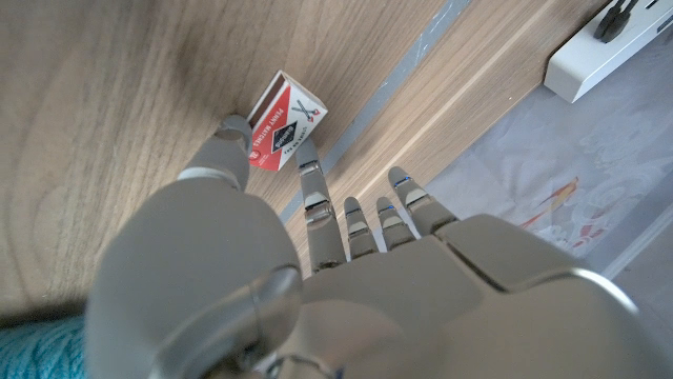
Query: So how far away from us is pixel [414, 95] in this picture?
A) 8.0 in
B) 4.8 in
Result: A
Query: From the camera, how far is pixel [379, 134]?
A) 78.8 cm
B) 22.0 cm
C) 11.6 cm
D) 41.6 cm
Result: B
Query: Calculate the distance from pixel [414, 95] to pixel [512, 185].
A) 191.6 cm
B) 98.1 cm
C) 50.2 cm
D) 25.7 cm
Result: D
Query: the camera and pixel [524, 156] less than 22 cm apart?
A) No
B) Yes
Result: A
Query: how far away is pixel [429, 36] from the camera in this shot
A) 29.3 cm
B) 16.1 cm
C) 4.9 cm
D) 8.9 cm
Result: B
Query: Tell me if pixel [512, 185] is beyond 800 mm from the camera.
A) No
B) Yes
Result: A
